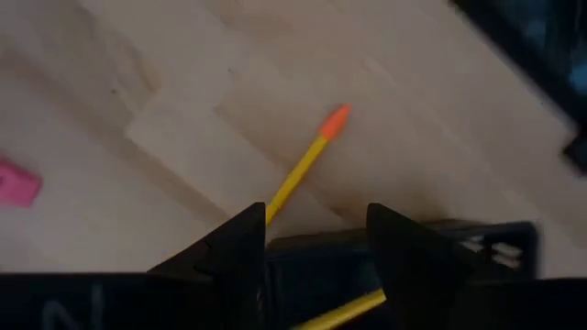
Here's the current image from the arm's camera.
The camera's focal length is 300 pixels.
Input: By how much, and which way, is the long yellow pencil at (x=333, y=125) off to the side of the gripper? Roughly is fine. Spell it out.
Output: fourteen millimetres right
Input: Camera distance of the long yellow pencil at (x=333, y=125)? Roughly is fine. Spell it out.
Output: one hundred eighty-eight millimetres
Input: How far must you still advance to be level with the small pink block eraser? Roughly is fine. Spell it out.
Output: seventy millimetres
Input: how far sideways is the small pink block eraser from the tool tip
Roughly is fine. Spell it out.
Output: one hundred eighty millimetres left
